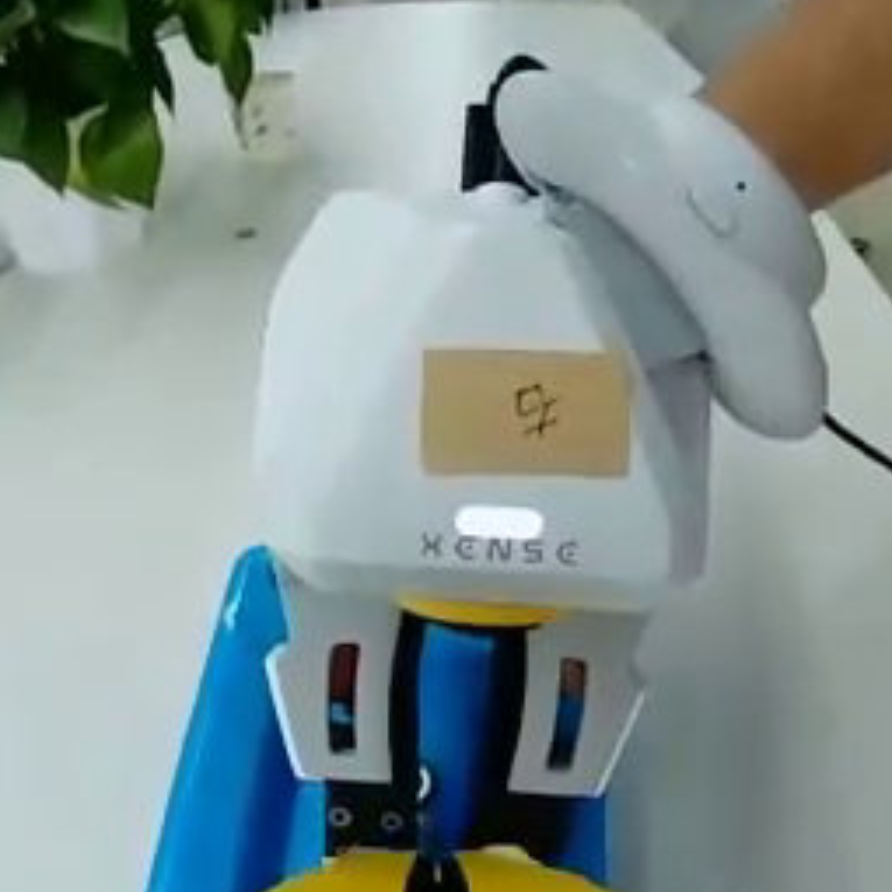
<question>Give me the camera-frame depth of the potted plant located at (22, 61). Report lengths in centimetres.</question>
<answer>32.9</answer>
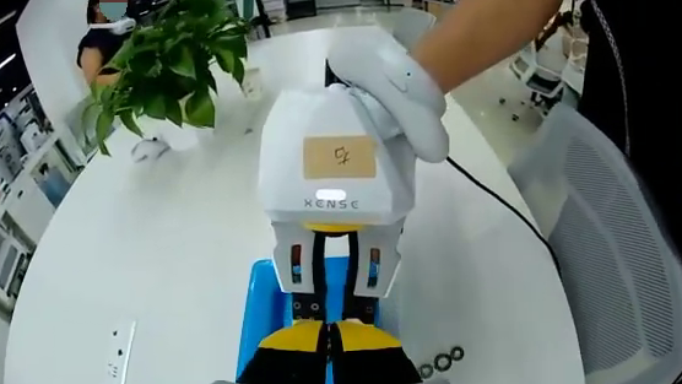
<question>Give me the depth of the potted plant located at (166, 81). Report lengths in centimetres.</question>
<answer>34.5</answer>
